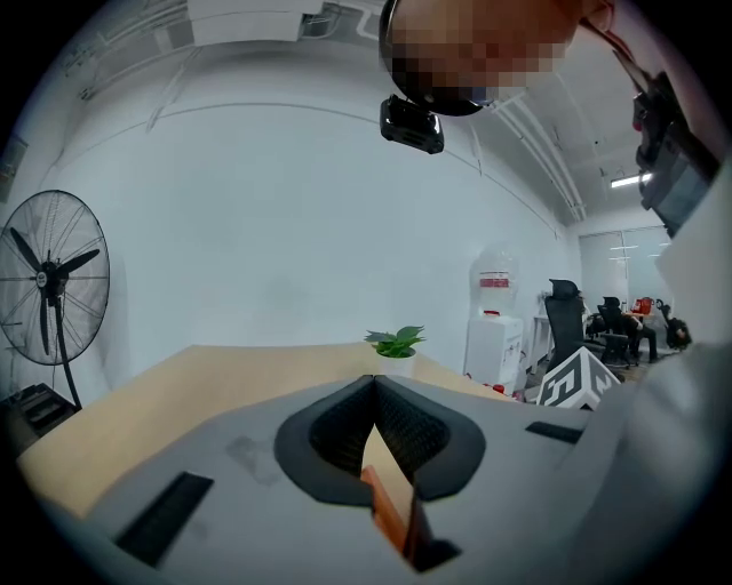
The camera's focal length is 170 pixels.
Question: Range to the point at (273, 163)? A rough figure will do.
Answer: 66 centimetres

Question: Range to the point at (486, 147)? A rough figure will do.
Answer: 132 centimetres

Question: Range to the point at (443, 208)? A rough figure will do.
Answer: 103 centimetres

